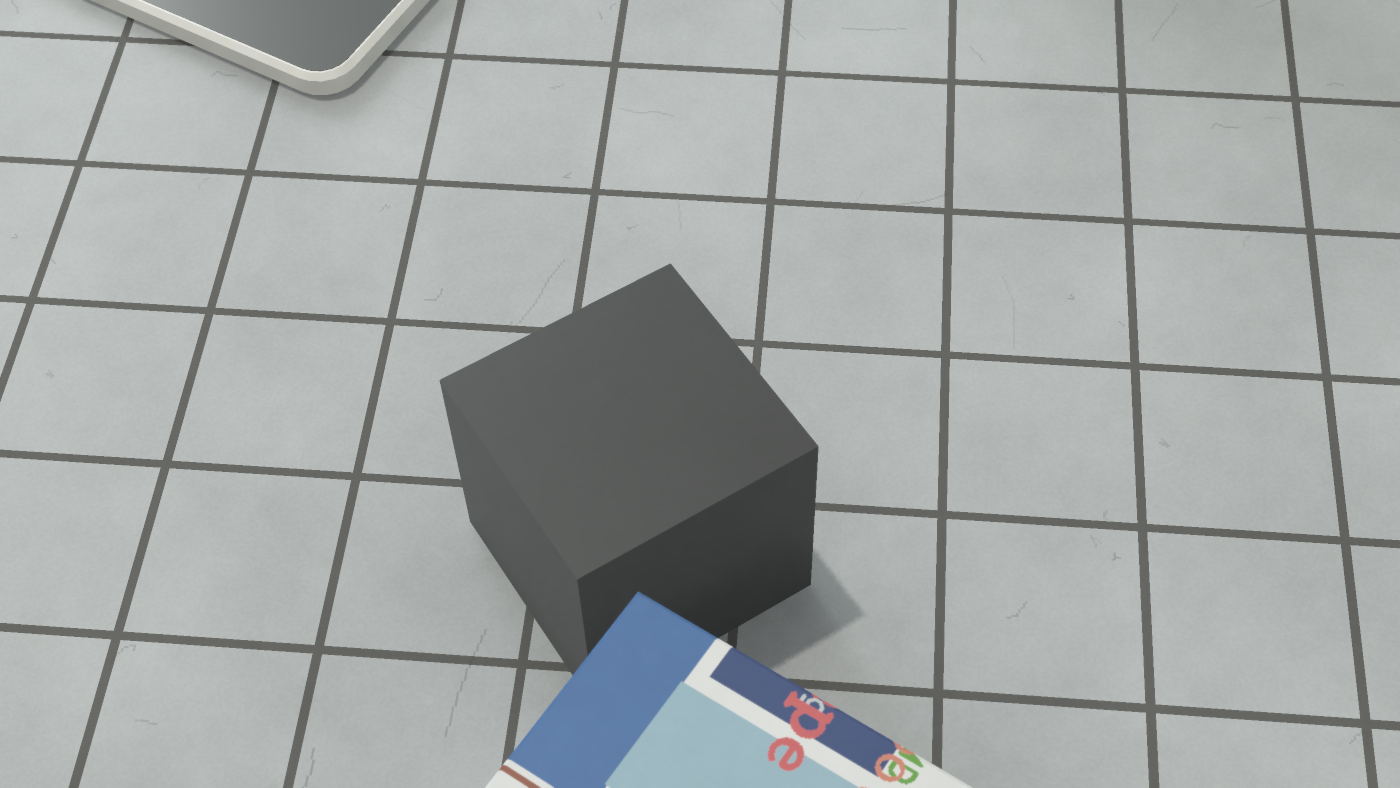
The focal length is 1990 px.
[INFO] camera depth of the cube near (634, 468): 0.377 m
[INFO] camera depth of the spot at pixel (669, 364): 0.390 m
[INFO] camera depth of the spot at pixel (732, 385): 0.387 m
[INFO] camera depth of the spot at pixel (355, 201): 0.486 m
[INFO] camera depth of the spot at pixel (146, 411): 0.451 m
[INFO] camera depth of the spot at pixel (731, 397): 0.386 m
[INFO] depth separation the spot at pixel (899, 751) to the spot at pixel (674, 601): 0.066 m
